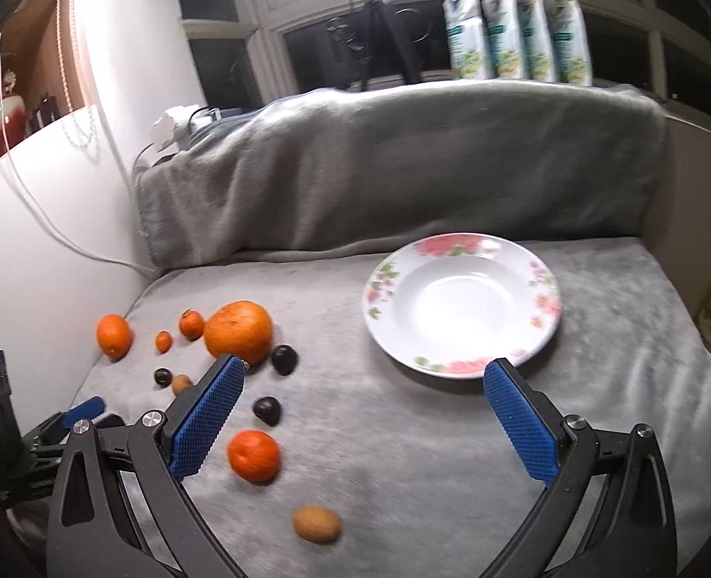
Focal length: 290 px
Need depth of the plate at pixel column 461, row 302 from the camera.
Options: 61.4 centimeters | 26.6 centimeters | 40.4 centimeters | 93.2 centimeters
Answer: 26.6 centimeters
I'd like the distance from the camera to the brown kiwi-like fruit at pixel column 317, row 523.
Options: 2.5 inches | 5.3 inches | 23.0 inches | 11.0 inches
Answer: 5.3 inches
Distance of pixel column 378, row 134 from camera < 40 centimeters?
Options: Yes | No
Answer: Yes
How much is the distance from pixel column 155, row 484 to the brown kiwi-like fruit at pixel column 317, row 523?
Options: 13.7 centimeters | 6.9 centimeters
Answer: 13.7 centimeters
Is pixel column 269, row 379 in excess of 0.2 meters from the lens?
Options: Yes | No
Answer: Yes
